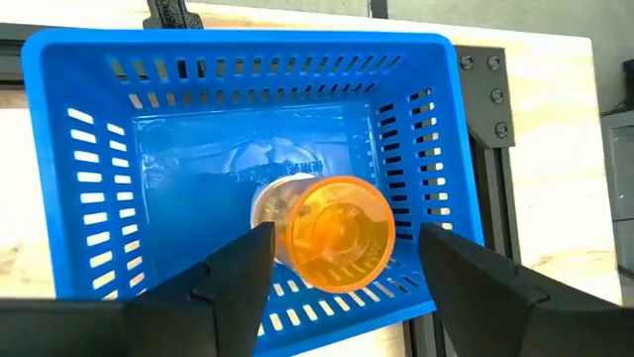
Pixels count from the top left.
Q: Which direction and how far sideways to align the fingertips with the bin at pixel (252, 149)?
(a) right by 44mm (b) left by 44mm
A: (b) left by 44mm
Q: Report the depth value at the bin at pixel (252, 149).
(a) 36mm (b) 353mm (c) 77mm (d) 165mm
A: (d) 165mm
